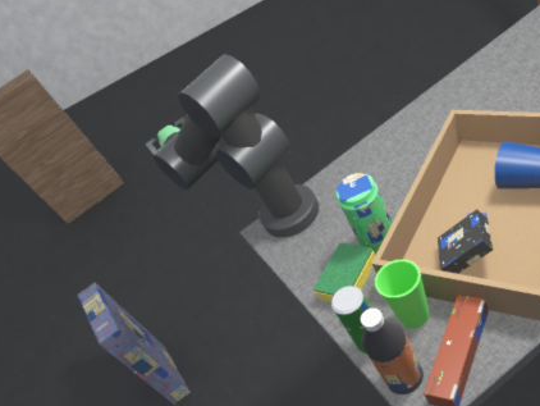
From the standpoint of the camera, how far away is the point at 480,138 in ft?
4.05

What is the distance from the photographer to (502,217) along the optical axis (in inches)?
42.63

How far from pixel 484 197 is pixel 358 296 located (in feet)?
1.22

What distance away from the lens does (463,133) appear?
1250 millimetres

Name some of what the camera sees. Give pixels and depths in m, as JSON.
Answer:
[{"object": "can", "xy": [351, 311], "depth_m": 0.924}, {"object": "cup", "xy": [398, 283], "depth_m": 1.006}, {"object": "jar", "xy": [364, 210], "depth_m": 1.070}, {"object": "sponge", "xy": [344, 270], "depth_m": 1.116}]

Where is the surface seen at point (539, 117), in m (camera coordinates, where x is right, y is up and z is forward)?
(0.507, 0.162, 1.116)

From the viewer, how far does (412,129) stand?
4.463ft

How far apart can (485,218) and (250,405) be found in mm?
1307

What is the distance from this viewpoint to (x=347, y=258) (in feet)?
3.72

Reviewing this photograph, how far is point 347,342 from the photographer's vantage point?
1045 mm

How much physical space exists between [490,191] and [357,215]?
10.86 inches

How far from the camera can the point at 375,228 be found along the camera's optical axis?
3.618ft

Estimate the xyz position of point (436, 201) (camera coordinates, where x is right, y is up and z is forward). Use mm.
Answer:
(330, 4, 1178)

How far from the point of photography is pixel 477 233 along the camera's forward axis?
985 millimetres
